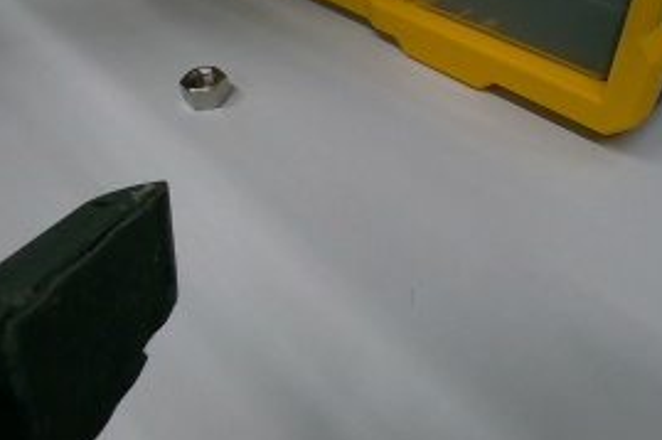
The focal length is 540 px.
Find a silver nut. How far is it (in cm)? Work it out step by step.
Position in the image: (205, 84)
Edge pixels: (189, 103), (220, 71)
Size in pixels = √((220 - 189)² + (103 - 71)²) = 45 px
Real size ≈ 2.2 cm
Distance = focal length × real size / size in pixels = 540 × 2.2 / 45 = 26.4 cm
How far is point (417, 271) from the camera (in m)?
0.193
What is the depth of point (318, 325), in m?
0.178
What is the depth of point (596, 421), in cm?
15.3
